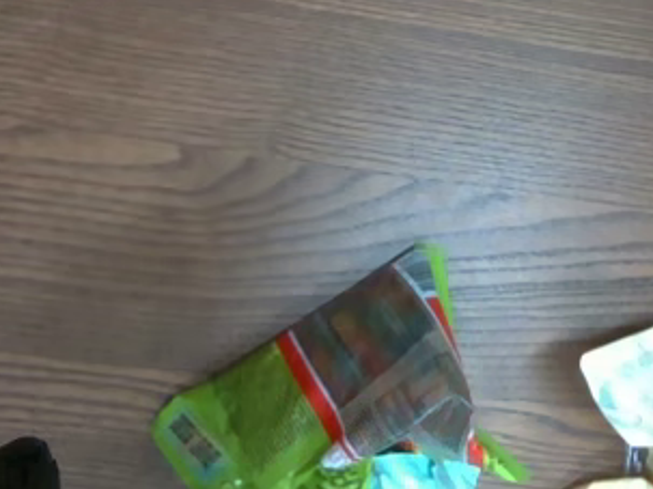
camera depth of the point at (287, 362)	36.8 centimeters
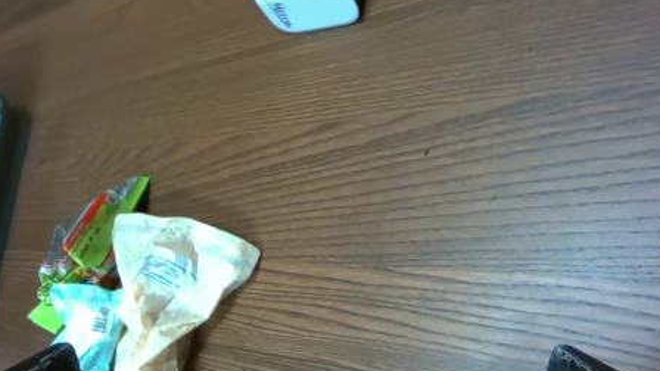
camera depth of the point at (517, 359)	29.4 centimeters
